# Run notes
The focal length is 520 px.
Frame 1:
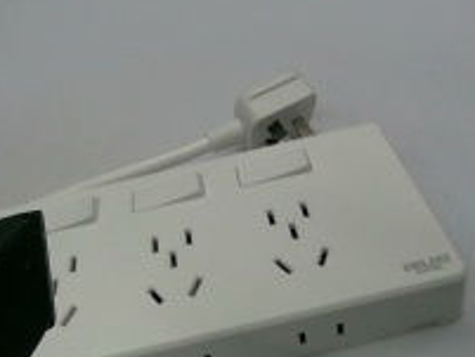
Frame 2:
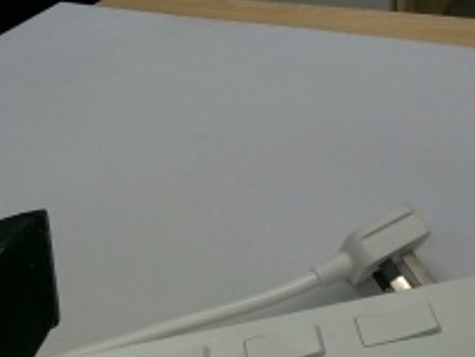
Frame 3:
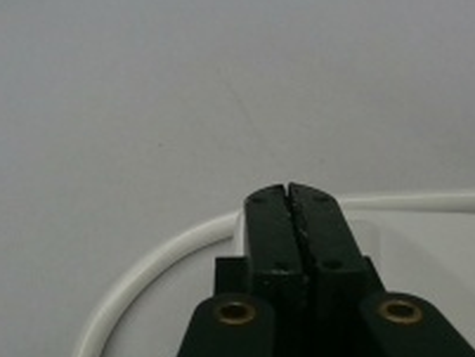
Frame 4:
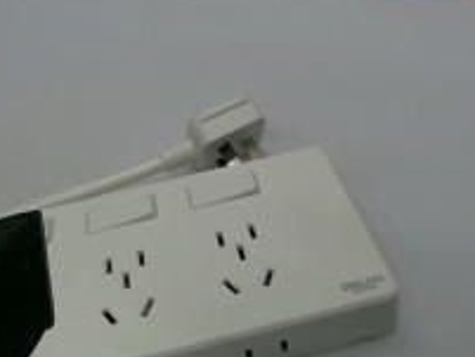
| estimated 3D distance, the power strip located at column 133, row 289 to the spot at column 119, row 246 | 2.3 centimetres |
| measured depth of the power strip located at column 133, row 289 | 18.6 centimetres |
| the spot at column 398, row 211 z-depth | 23.1 centimetres |
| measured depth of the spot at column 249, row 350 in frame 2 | 19.6 centimetres |
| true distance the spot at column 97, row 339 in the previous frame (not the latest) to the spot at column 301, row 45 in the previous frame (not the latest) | 12.8 centimetres |
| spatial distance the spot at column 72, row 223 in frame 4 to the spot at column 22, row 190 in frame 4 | 7.5 centimetres |
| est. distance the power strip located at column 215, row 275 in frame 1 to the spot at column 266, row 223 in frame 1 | 2.8 centimetres |
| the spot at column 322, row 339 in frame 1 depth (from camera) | 16.7 centimetres |
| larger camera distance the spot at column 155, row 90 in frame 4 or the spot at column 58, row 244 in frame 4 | The spot at column 155, row 90 in frame 4 |
